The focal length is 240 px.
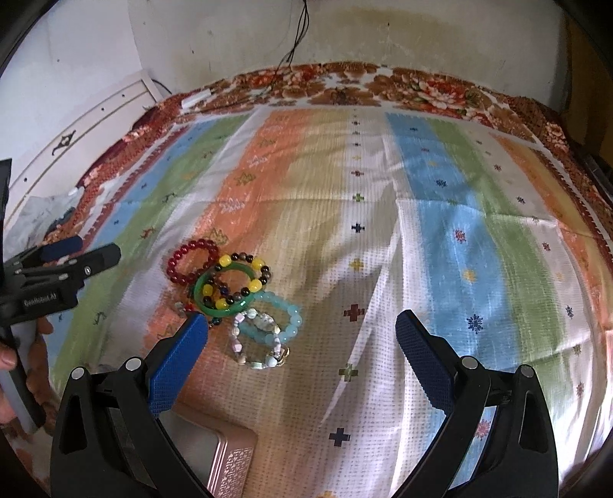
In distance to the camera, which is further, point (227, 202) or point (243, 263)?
point (227, 202)

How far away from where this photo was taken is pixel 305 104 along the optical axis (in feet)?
2.015

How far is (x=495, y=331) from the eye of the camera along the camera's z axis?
182 millimetres

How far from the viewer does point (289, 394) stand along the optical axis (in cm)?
17.8

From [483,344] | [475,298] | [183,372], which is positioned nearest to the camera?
[183,372]

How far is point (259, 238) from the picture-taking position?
0.299 metres

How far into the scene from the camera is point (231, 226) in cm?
32.1

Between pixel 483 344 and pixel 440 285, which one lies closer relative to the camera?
pixel 483 344

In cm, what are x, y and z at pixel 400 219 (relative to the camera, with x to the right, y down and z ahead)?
(12.3, -4.1, 28.5)

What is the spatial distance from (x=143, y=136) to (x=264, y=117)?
1.774 ft

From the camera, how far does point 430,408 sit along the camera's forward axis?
0.149 metres

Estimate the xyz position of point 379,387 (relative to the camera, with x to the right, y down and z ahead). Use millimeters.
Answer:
(62, 114, 167)

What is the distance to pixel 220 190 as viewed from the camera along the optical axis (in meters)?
0.379

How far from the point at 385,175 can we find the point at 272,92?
24.40 inches

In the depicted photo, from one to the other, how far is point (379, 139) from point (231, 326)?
1.433ft

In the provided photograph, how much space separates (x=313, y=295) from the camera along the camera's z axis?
240 mm

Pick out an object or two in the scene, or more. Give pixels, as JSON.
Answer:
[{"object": "light blue bead bracelet", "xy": [282, 319]}, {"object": "red bead bracelet", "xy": [192, 261]}, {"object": "yellow-and-dark bead bracelet", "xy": [245, 278]}, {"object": "pale stone bracelet", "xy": [255, 345]}, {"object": "pink metal box", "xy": [222, 456]}, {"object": "green bangle", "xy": [224, 292]}]

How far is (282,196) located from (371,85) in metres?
0.644
